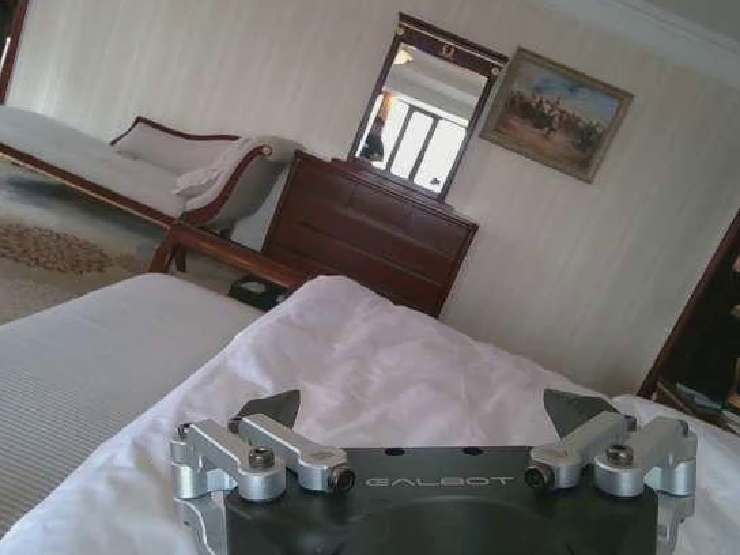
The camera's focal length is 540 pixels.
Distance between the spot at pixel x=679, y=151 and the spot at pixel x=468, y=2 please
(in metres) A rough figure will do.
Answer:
Approx. 1.6 metres.
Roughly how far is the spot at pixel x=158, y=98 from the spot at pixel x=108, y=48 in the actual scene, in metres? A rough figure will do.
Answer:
Approx. 0.4 metres.
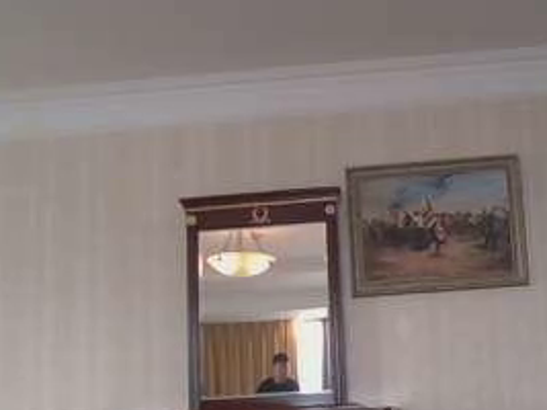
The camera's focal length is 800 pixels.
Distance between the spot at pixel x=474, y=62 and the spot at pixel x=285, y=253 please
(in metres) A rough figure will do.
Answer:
Approx. 1.2 metres.
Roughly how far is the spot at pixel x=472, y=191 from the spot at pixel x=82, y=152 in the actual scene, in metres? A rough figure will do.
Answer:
Approx. 1.8 metres.
